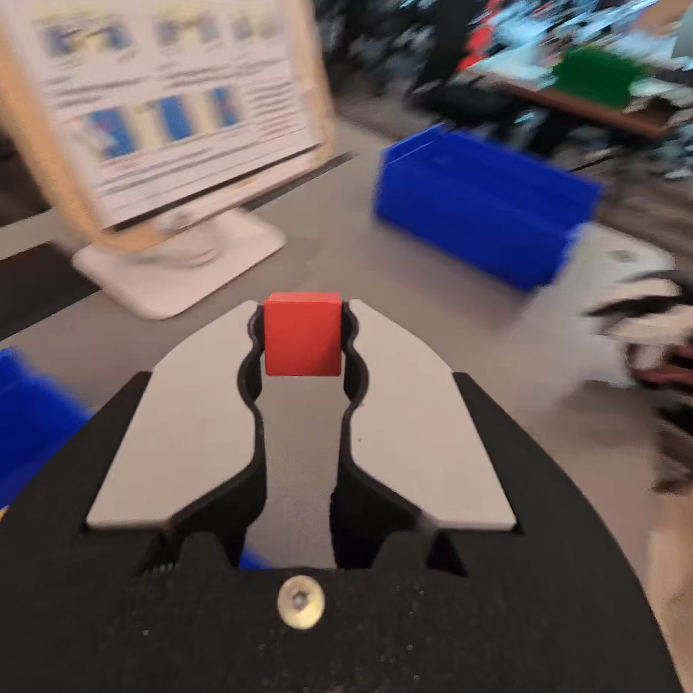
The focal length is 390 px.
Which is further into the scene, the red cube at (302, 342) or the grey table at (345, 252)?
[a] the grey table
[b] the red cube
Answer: a
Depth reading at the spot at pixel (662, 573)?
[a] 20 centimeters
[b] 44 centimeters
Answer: b
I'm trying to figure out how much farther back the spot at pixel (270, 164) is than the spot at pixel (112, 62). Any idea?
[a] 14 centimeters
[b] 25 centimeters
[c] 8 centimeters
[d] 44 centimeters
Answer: a
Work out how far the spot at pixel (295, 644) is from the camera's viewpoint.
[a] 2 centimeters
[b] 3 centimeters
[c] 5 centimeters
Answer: c
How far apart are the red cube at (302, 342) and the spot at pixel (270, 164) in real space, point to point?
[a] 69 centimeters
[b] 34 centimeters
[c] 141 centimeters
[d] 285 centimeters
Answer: b
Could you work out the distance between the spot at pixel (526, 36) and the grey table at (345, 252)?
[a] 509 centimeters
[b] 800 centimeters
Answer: a
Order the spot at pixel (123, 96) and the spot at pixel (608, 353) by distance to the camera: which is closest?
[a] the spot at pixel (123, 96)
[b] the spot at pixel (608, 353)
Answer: a
